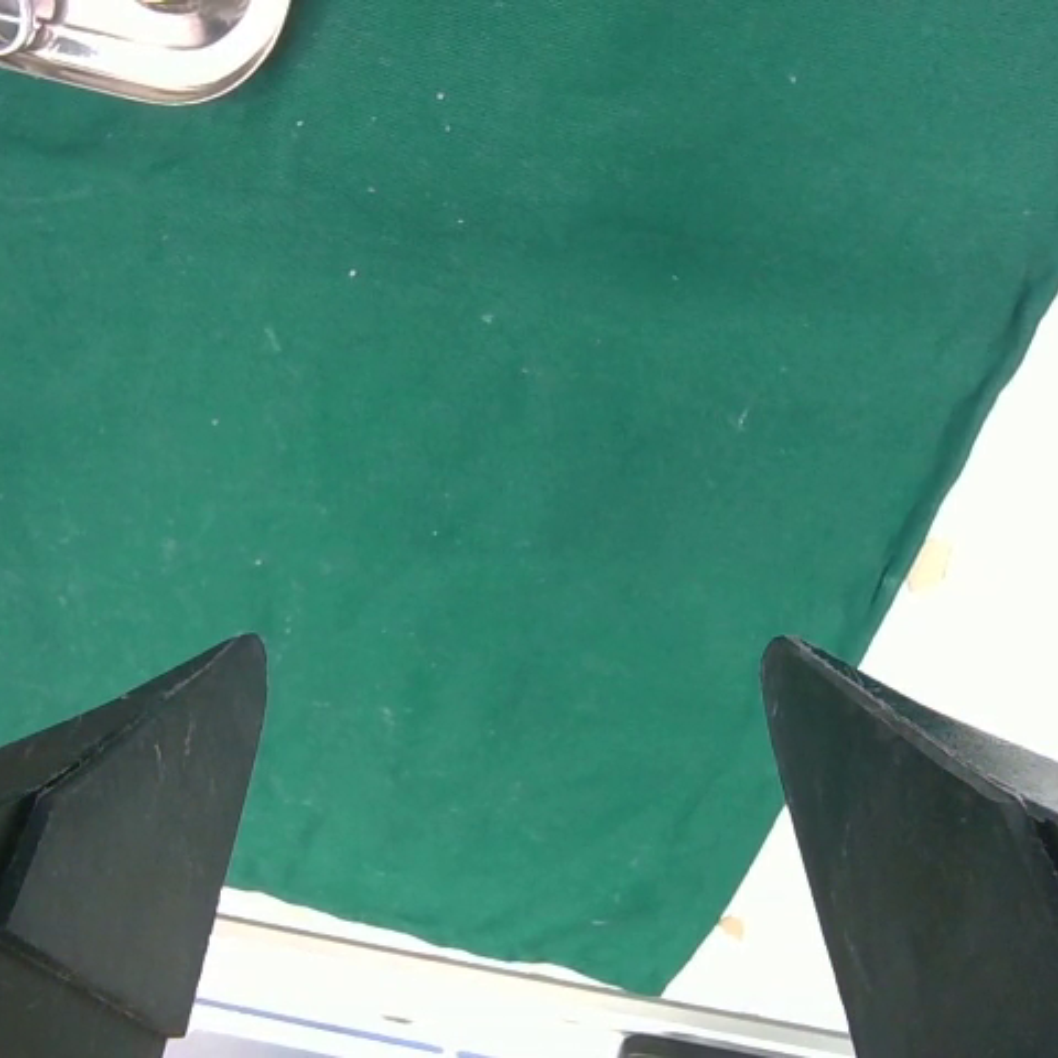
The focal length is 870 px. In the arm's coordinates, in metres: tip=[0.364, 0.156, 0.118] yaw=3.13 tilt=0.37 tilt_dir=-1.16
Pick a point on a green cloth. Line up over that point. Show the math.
Green cloth: pixel (530, 358)
Going straight down, the gripper lands at: (573, 416)
Offset right in the picture ≈ -0.012 m
Offset up in the picture ≈ 0.016 m
Picture right, in the arm's axes = (cos(yaw), sin(yaw)) = (cos(3.13), sin(3.13)) = (-1.000, 0.012)
Picture up, in the arm's axes = (-sin(yaw), cos(yaw)) = (-0.012, -1.000)
Move = offset right × picture right + offset up × picture up = -0.012 × (-1.000, 0.012) + 0.016 × (-0.012, -1.000) = (0.012, -0.016) m
New position = tip + move = (0.364, 0.156) + (0.012, -0.016) = (0.376, 0.140) m
Distance to move = √(0.012² + (-0.016)²) = 0.02000 m
Lined up to begin with (within 0.02 m)? 0.02000 ≥ 0.02, so no
